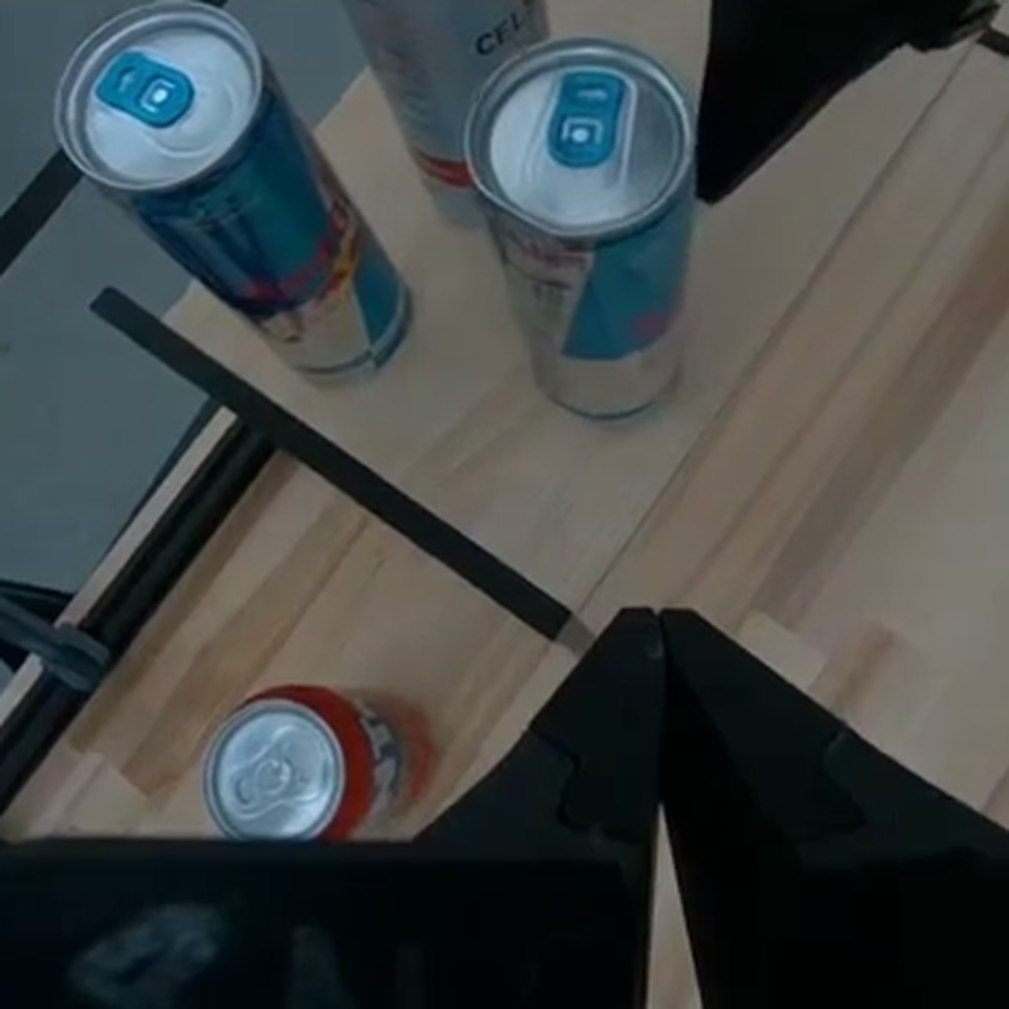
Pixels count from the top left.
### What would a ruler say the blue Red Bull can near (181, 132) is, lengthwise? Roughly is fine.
about 131 mm

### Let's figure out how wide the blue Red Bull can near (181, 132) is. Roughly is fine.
about 47 mm

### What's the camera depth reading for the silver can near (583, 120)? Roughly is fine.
about 211 mm

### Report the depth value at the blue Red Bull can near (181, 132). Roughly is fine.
about 221 mm

